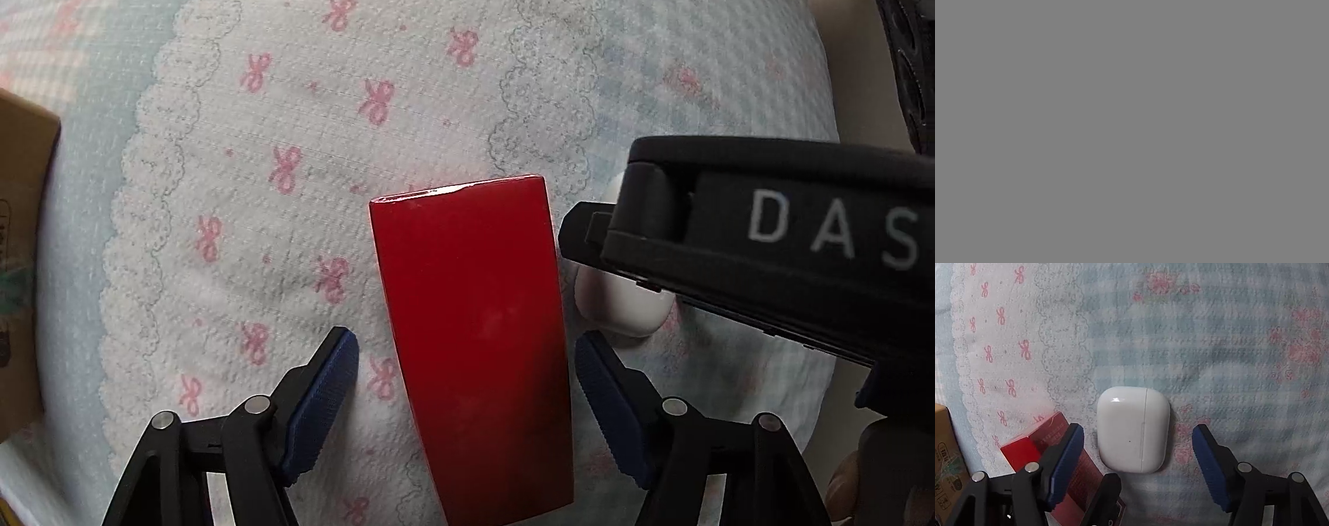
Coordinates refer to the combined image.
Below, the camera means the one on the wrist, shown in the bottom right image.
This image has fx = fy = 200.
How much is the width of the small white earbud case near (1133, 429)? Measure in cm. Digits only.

4.3

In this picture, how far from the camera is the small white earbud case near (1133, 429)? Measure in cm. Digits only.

11.1

